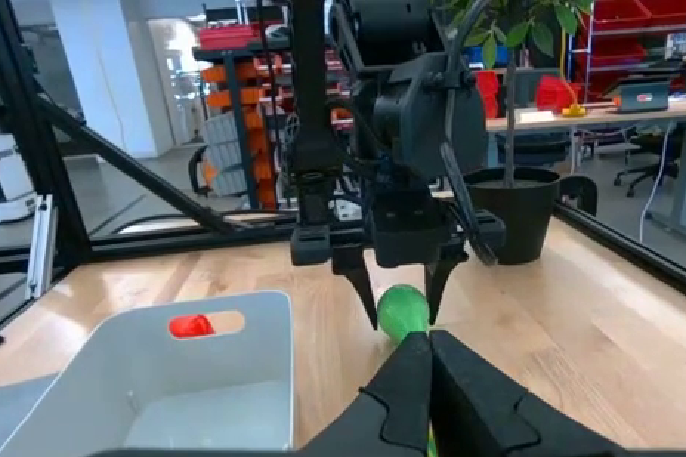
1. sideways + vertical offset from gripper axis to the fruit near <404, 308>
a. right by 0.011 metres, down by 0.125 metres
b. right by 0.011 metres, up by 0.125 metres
a. right by 0.011 metres, down by 0.125 metres
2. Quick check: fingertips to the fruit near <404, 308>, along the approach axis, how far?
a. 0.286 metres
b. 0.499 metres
a. 0.286 metres
